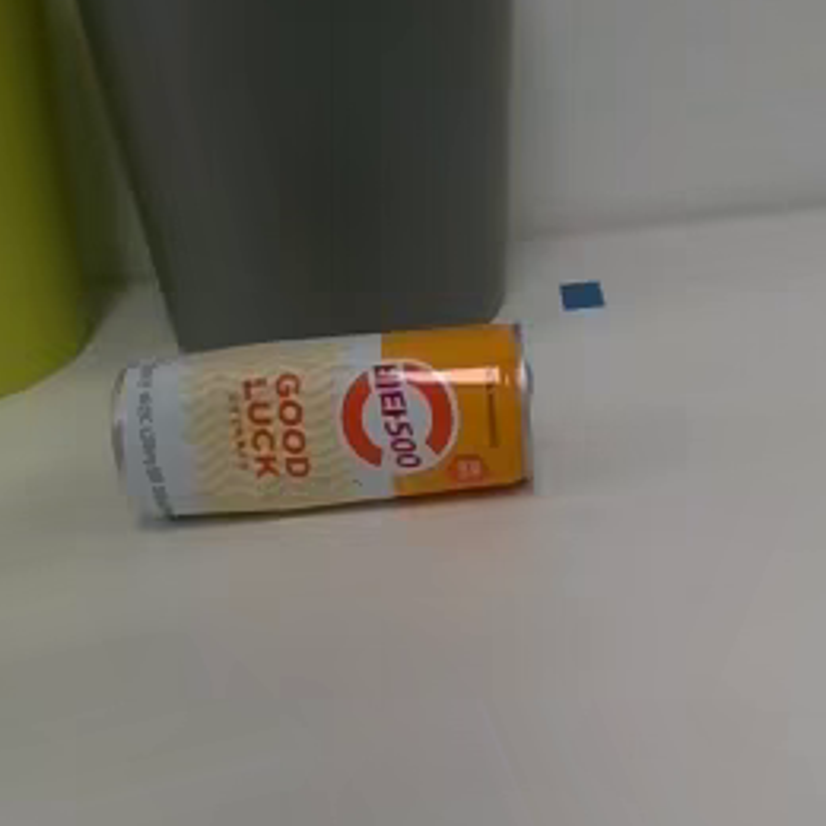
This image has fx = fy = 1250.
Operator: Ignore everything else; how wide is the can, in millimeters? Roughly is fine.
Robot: Around 54 mm across.
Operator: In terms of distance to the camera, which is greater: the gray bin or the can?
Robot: The gray bin.
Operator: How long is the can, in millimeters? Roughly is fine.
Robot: It measures roughly 130 mm.
